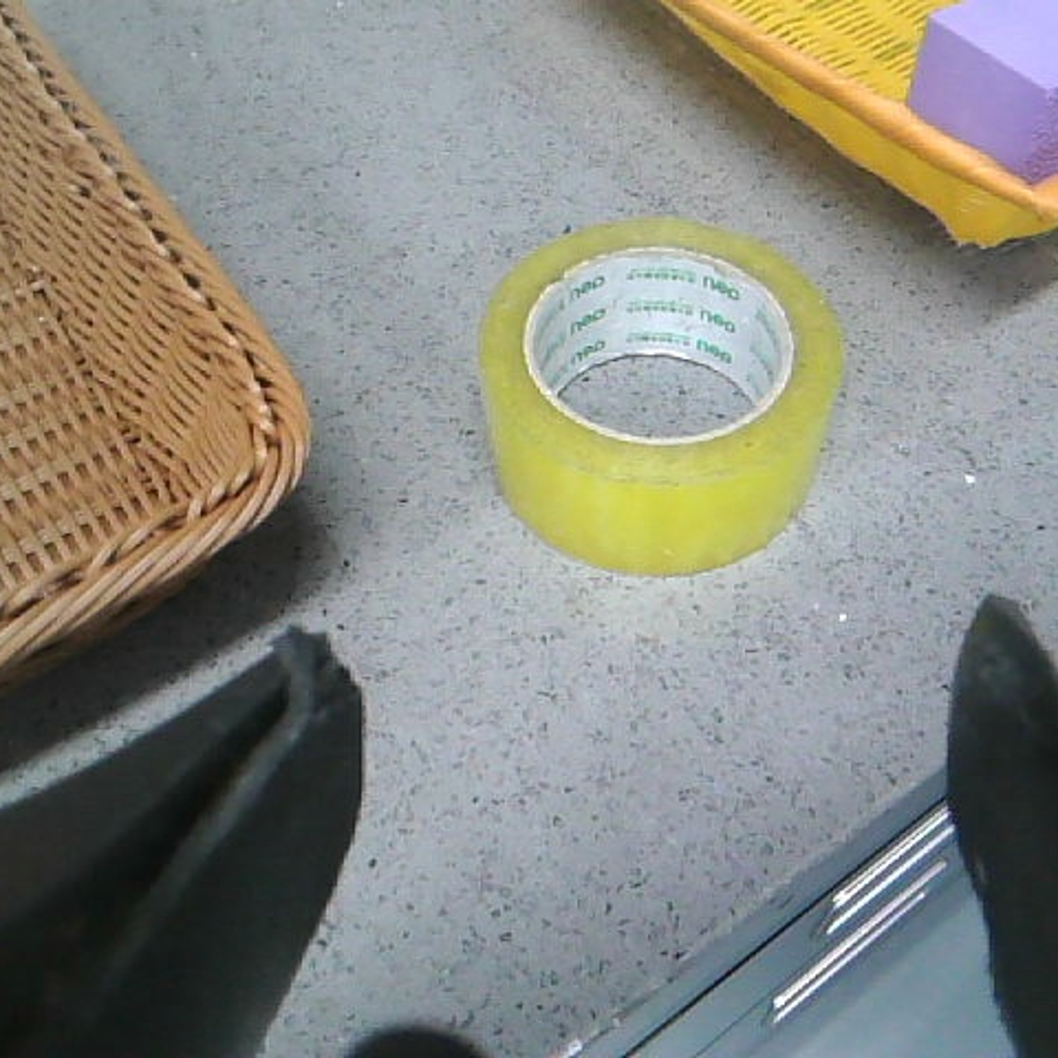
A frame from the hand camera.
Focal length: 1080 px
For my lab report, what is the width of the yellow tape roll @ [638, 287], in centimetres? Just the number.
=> 10.5
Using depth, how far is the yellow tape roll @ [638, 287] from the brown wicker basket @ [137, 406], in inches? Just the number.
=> 6.4
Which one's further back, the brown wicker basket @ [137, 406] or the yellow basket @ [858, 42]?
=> yellow basket
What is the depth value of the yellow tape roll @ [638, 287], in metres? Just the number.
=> 0.364
